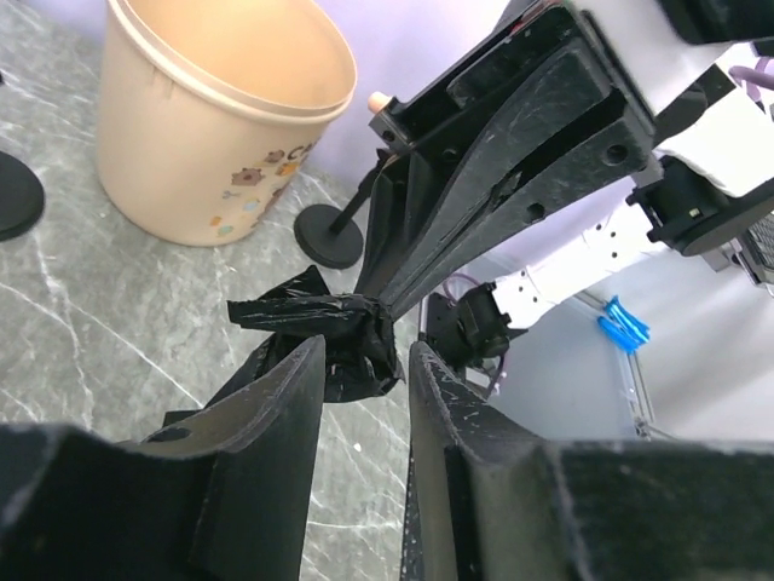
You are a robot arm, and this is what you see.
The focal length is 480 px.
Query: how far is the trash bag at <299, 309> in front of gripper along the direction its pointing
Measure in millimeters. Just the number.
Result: 11
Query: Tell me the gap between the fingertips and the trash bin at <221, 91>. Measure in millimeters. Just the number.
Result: 320
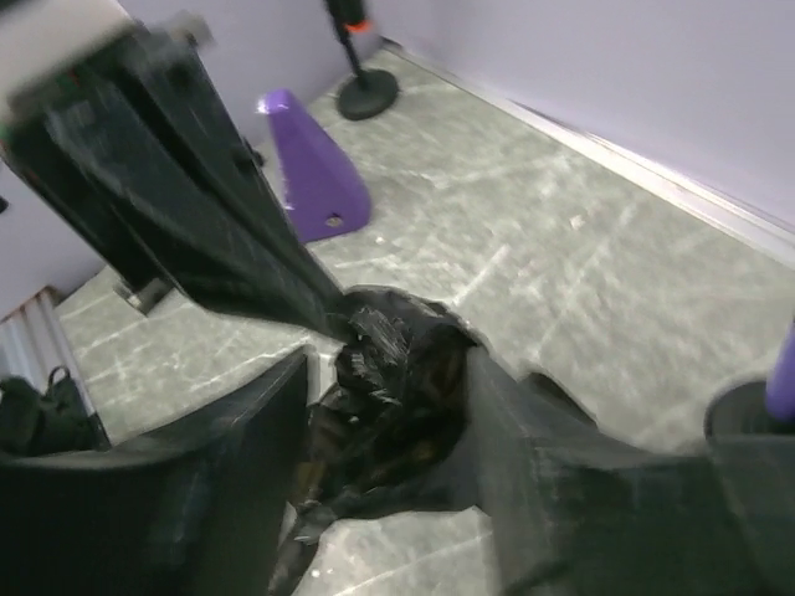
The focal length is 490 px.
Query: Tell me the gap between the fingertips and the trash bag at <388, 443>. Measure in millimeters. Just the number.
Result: 42
